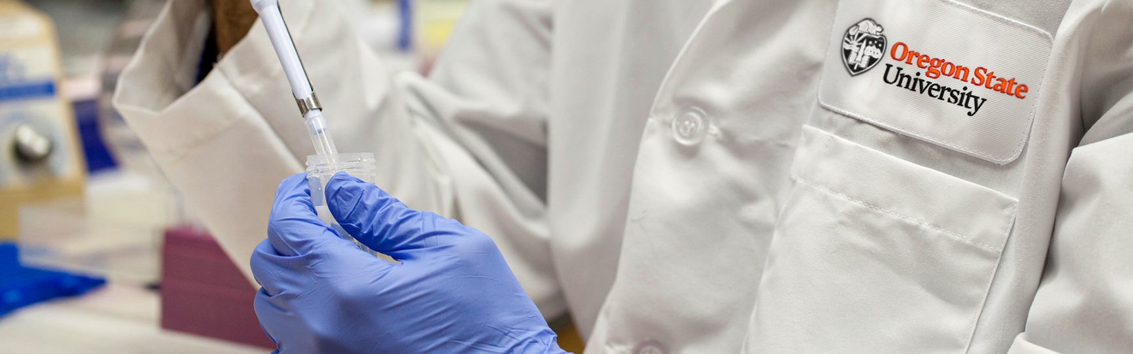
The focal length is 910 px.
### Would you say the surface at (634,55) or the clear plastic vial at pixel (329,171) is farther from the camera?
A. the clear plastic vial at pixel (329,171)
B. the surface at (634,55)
B. the surface at (634,55)

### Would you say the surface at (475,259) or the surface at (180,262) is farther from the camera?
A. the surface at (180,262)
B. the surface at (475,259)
A. the surface at (180,262)

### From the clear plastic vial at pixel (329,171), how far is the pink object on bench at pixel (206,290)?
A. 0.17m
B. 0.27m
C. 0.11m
B. 0.27m

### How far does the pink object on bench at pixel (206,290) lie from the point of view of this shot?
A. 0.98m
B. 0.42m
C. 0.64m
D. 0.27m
C. 0.64m

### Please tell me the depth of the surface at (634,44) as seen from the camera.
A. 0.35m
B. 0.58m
B. 0.58m

